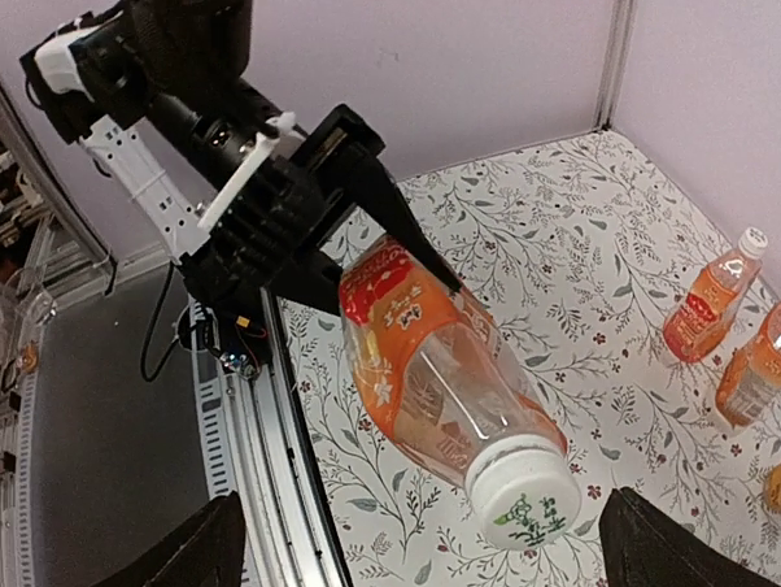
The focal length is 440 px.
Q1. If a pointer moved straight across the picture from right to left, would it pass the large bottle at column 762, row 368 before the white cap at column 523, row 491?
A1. Yes.

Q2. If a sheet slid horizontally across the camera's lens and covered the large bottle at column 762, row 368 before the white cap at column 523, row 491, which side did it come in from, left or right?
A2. Right.

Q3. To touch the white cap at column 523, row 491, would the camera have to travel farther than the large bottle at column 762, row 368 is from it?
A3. No.

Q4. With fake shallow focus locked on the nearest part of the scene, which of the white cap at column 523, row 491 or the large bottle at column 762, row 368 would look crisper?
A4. The white cap.

